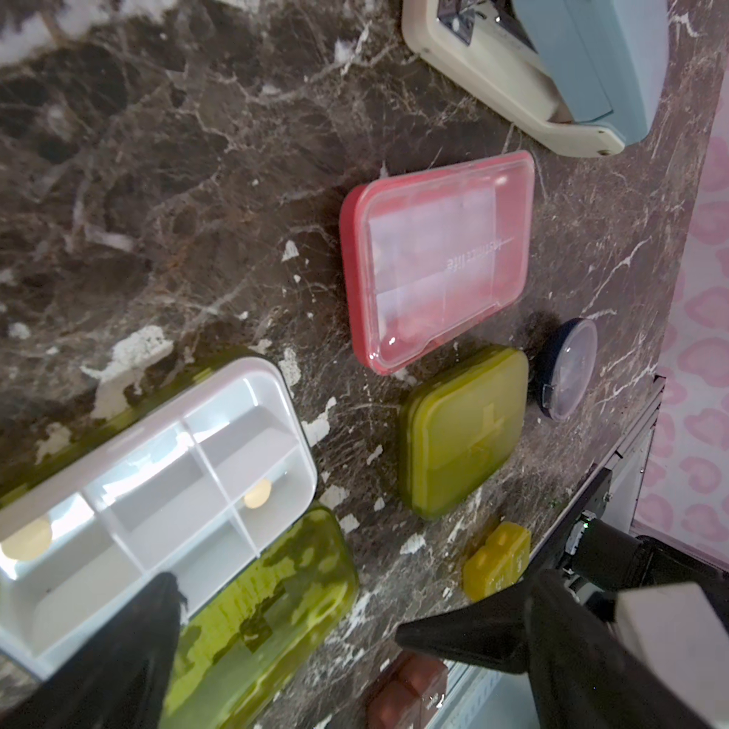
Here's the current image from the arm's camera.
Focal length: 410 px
Q1. how far in front of the tool tip is the pink box at [438, 259], along the approach
In meters, please. Round it. Answer in JSON.
A1. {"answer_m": 0.10}

Q2. which way to nudge the arm for the pink box at [438, 259], left or right
Answer in JSON.
A2. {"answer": "right"}

